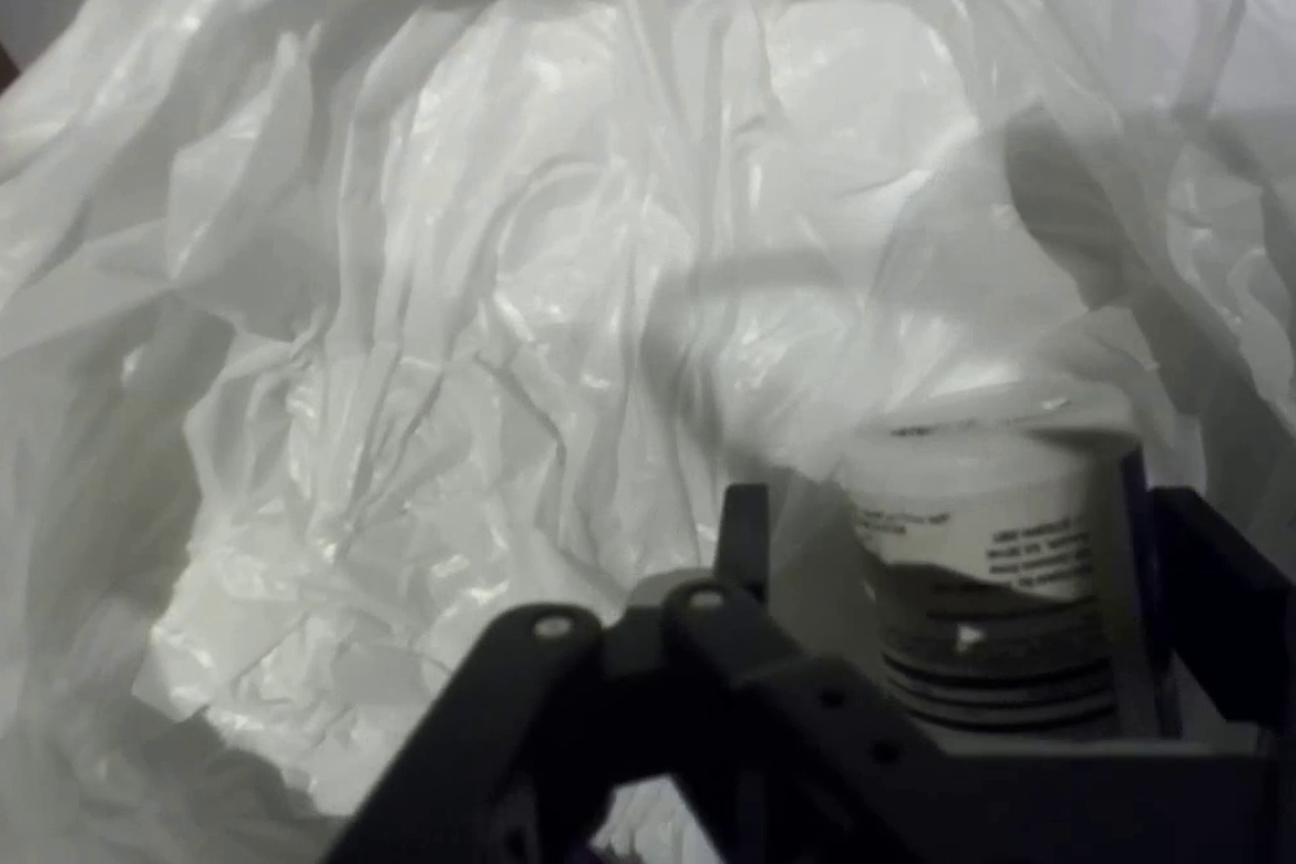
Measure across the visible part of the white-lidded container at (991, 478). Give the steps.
Actual span ≈ 4.1 cm
Edges: (868, 590), (1152, 551)
Span in pixels = √((1152 - 868)² + (590 - 551)²) = 287 px
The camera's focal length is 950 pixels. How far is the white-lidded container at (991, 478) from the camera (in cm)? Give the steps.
Distance = focal length · actual span / span in pixels = 950 · 4.1 / 287 = 13.6 cm
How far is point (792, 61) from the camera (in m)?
0.166
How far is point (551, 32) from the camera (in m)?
0.167
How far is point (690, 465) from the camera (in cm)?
17.7
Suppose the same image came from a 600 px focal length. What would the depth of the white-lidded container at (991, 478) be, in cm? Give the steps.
Distance = focal length · actual span / span in pixels = 600 · 4.1 / 287 = 8.6 cm
